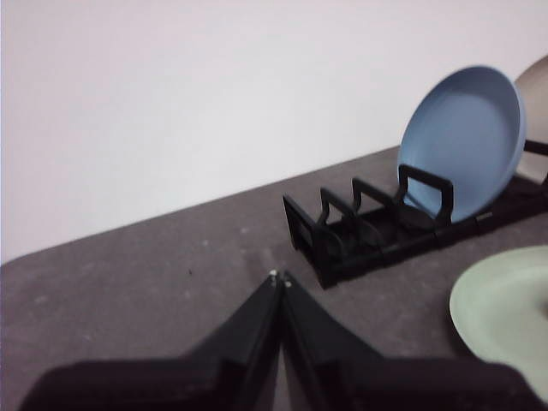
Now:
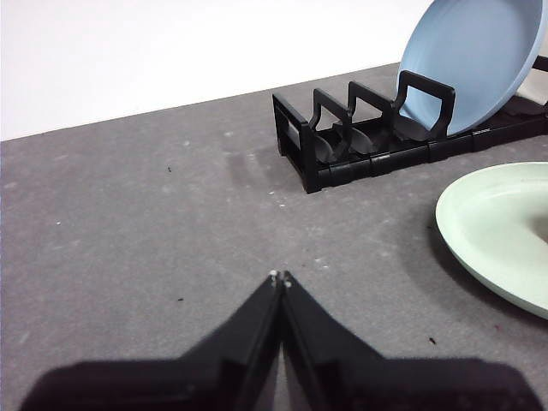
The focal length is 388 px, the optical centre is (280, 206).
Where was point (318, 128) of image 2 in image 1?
[328, 222]
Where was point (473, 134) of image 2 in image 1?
[476, 219]
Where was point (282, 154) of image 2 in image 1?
[295, 248]
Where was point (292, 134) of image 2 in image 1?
[303, 232]
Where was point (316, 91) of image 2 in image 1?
[323, 190]
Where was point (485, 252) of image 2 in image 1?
[504, 345]
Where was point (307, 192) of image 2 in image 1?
[324, 288]
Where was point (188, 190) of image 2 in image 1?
[209, 293]
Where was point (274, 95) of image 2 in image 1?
[284, 197]
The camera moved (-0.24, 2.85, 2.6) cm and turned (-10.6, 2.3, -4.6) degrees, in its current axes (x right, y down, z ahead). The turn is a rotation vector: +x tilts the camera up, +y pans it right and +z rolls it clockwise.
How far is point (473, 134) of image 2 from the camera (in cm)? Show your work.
Match in image 1: (476, 219)
Lens distortion: small
With the camera's turn undone = (476, 219) rotated by (10.6, -2.3, 4.6) degrees = (459, 162)
Shift in y = 162 - 134 = 28 px
Pixels from centre = 162 - 206 = -44 px
Depth = (focal length * move down - pixels from centre * move ahead) / shift = (388 * 2.85 - (-44) * 2.6) / 28 = (1105.8 - (-114.4)) / 28 = 1220.2 / 28 = 43.6 cm
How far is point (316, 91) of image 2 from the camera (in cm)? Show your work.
Match in image 1: (323, 190)
Lens distortion: small
With the camera's turn undone = (323, 190) rotated by (10.6, -2.3, 4.6) degrees = (312, 120)
Shift in y = 120 - 91 = 29 px
Pixels from centre = 120 - 206 = -86 px
Depth = (focal length * move down - pixels from centre * move ahead) / shift = (388 * 2.85 - (-86) * 2.6) / 29 = (1105.8 - (-223.6)) / 29 = 1329.4 / 29 = 45.8 cm
